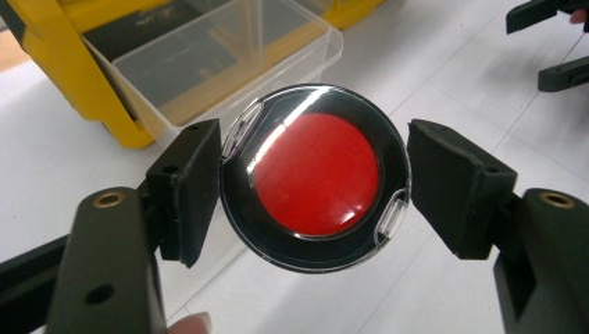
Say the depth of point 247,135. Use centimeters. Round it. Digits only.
9
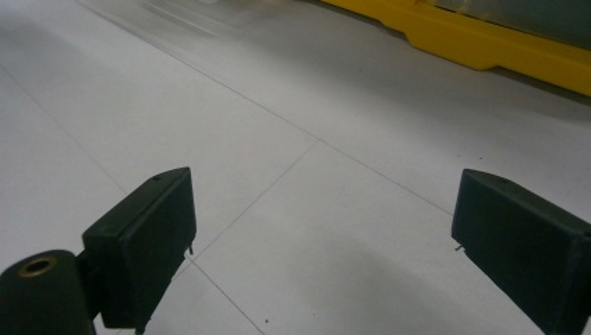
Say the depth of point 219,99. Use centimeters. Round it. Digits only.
20
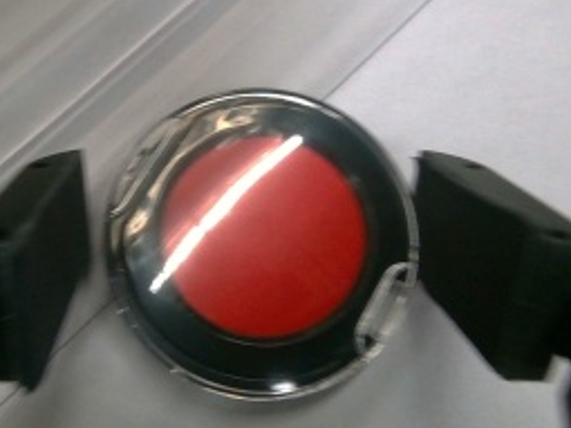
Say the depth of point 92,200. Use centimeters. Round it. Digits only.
10
